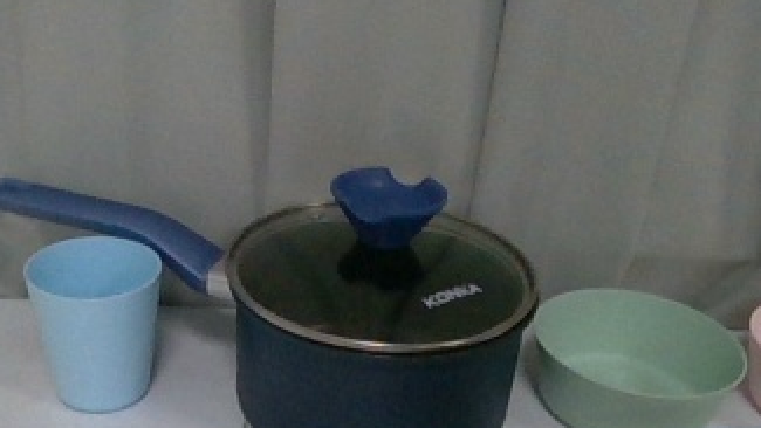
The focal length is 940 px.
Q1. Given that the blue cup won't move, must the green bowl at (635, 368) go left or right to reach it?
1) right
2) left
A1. 2)

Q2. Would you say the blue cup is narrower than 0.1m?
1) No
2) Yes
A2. 2)

